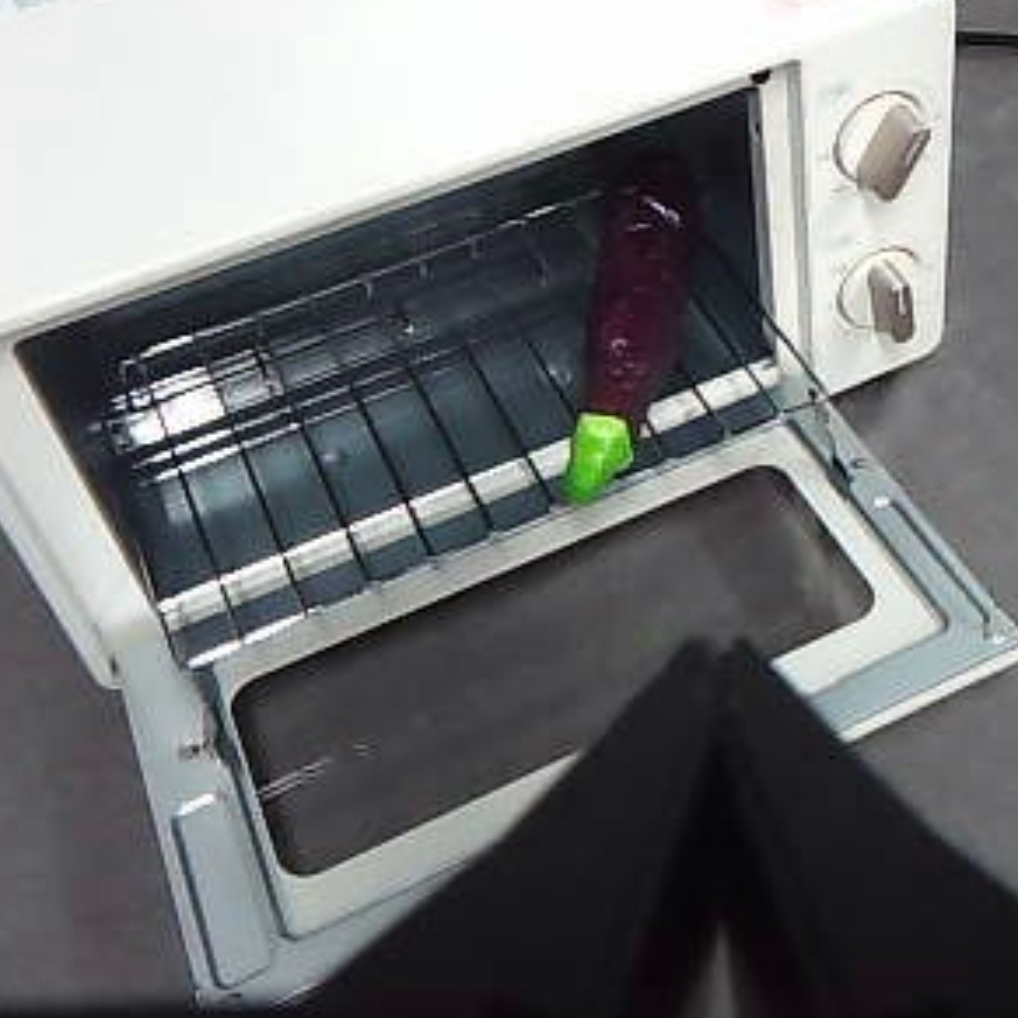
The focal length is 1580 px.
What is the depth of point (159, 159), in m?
0.516
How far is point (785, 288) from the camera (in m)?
0.615
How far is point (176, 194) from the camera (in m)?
0.501
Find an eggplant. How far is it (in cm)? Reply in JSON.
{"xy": [638, 302], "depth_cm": 59.2}
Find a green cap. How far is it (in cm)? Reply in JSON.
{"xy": [599, 439], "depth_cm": 55.6}
